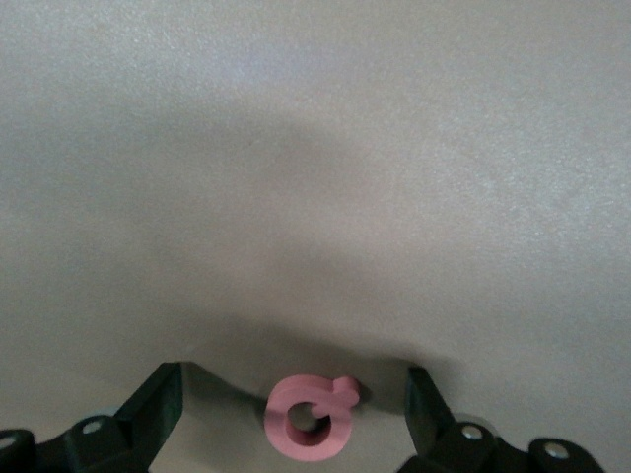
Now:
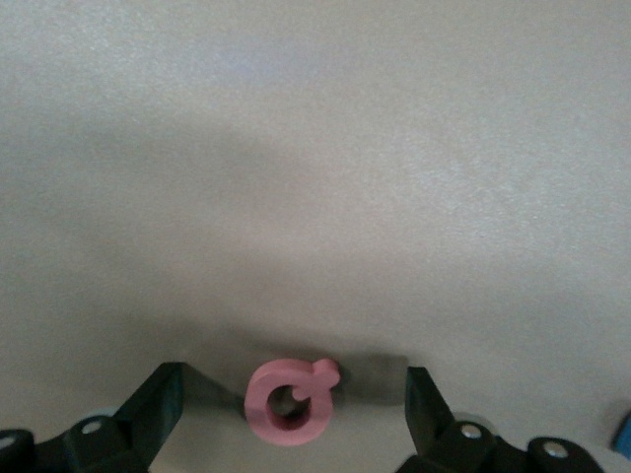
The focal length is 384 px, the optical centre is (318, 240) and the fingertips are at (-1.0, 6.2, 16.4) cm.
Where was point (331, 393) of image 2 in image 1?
[351, 411]
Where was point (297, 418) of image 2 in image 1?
[316, 434]
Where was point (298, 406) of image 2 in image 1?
[317, 423]
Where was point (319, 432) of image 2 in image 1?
[338, 450]
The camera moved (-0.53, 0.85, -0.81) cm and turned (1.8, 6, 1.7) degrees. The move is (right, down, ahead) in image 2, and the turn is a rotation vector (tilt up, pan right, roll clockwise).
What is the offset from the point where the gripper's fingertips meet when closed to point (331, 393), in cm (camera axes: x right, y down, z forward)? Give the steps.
In image 1: (351, 411)
Lens distortion: small
Without the rotation = (351, 411) rotated by (-1.8, -6, -1.7) degrees = (316, 424)
Disparity in y = 424 - 393 = 31 px
Pixels from centre = 424 - 240 = 184 px
Depth = (focal length * move down - pixels from centre * move ahead) / disparity = (384 * 0.85 - 184 * (-0.81)) / 31 = (326.4 - (-149.04)) / 31 = 475.44 / 31 = 15.3 cm
Right of the camera = (x - centre x) * depth / focal length = (331 - 318) * 15.3 / 384 = 0.5 cm
Down from the camera = (y - centre y) * depth / focal length = (393 - 240) * 15.3 / 384 = 6.1 cm
From the fingertips = (right, down, depth) - fingertips = (0.5, 6.1, 15.3) - (-1.0, 6.2, 16.4) = (1.5, -0.1, -1.1) cm
Is that point where the fingertips would close? yes
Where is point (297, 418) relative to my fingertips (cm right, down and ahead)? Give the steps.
In image 1: (316, 434)
Lens distortion: small
Without the rotation = (316, 434) rotated by (-1.8, -6, -1.7) degrees = (281, 451)
Disparity in y = 451 - 418 = 33 px
Pixels from centre = 451 - 240 = 211 px
Depth = (focal length * move down - pixels from centre * move ahead) / disparity = (384 * 0.85 - 211 * (-0.81)) / 33 = (326.4 - (-170.91)) / 33 = 497.31 / 33 = 15.1 cm
Right of the camera = (x - centre x) * depth / focal length = (297 - 318) * 15.1 / 384 = -0.8 cm
Down from the camera = (y - centre y) * depth / focal length = (418 - 240) * 15.1 / 384 = 7.0 cm
From the fingertips = (right, down, depth) - fingertips = (-0.8, 7.0, 15.1) - (-1.0, 6.2, 16.4) = (0.2, 0.8, -1.3) cm
Is that point where the fingertips would close? yes
